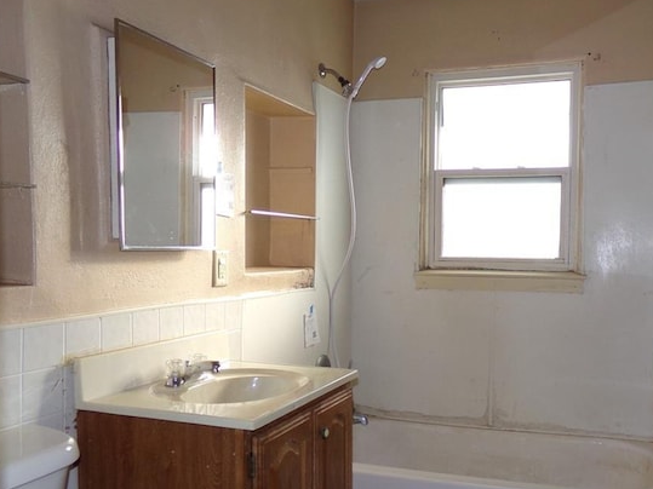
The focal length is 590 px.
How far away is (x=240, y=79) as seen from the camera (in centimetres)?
195

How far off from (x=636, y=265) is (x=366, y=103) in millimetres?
1407

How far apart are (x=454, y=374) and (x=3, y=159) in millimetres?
2113

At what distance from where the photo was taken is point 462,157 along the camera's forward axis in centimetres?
280

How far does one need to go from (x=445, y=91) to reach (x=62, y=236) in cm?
203

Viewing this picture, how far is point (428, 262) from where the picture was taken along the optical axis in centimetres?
284

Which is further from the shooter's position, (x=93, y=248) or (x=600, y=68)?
(x=600, y=68)

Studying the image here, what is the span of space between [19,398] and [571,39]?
2467 mm

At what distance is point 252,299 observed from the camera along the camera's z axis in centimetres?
201

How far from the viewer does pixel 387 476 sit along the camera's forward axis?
83.4 inches

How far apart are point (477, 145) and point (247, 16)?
1291 millimetres

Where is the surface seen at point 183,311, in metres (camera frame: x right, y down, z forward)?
(-0.40, 0.19, 1.68)

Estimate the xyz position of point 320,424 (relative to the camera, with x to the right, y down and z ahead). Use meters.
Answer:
(-0.01, 0.45, 1.48)

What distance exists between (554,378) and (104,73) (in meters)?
2.18

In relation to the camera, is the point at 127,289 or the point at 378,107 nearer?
the point at 127,289

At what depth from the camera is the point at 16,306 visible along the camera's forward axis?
120 centimetres

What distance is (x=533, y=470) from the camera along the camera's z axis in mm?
2457

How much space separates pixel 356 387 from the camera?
9.61 feet

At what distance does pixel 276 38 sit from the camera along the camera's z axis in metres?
2.17

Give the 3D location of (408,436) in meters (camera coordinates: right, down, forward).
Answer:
(0.37, 0.87, 2.70)
